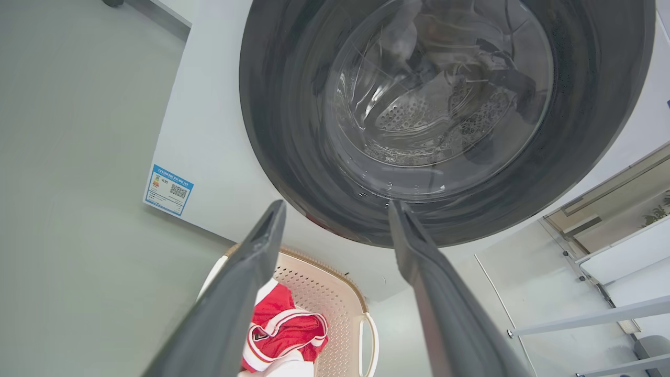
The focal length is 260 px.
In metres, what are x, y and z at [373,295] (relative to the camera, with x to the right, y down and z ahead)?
(0.104, 0.252, 0.683)

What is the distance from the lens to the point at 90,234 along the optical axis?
1.392 ft

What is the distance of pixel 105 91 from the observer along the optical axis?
1.962 feet

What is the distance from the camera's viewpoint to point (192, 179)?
430 millimetres

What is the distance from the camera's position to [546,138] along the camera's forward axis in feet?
1.129

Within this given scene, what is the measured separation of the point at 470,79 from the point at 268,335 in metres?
0.495

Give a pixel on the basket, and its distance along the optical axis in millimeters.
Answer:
[324,283], 514 millimeters

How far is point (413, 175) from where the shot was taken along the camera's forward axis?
1.456 ft

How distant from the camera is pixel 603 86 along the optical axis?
27.2 centimetres

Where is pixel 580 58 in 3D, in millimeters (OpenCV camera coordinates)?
(270, -157, 264)

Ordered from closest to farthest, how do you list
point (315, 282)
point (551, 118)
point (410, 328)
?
point (551, 118)
point (315, 282)
point (410, 328)

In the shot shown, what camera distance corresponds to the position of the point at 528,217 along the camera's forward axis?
0.423 metres

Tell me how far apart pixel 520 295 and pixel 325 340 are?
1.293m

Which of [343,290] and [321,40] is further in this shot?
[343,290]

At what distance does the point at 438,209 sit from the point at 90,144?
0.701m

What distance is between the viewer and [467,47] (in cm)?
30.9

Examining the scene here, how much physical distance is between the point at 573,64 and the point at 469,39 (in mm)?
118

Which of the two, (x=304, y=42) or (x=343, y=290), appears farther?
(x=343, y=290)
